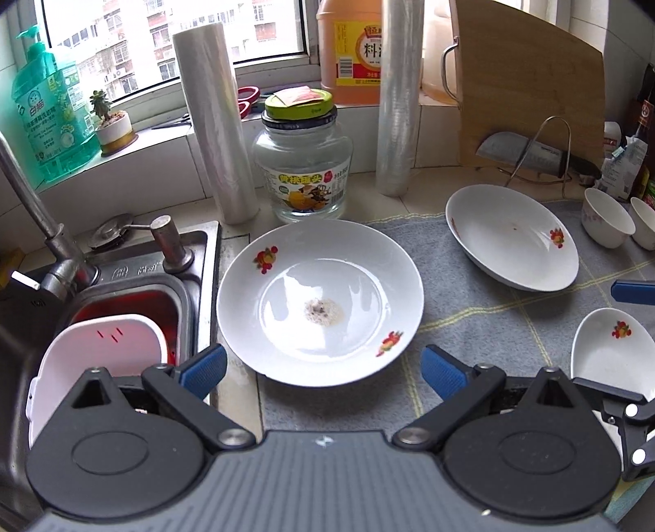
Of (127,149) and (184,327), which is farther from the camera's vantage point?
(127,149)

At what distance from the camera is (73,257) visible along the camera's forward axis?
0.297 metres

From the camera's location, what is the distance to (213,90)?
0.253 m

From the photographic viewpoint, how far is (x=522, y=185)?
0.415 meters

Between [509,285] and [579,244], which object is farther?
[579,244]

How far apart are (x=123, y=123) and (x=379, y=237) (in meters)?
0.405

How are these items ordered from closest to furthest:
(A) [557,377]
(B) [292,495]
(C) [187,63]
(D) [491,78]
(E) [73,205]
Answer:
(B) [292,495] < (A) [557,377] < (C) [187,63] < (D) [491,78] < (E) [73,205]

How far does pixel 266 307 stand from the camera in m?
0.285

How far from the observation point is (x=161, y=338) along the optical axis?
0.256m

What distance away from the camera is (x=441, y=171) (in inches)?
17.61

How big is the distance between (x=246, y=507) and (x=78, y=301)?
1.356ft

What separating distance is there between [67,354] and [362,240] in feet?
1.229

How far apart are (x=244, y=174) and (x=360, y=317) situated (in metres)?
0.214

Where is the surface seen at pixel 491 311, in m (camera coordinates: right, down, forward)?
(0.167, 0.036, 0.272)

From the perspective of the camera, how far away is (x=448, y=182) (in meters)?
0.425

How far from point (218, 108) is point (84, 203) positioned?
11.67 inches

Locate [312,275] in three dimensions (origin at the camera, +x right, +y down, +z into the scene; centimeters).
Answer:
(-1.1, 0.0, 30.8)

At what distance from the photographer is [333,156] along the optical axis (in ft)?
1.007

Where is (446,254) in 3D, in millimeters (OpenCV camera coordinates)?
(134, -23, 317)

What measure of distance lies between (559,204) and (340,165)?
383 mm

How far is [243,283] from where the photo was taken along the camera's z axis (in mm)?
286

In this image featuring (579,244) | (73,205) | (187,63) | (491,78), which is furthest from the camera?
(73,205)

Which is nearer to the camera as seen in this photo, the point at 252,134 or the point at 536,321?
the point at 536,321
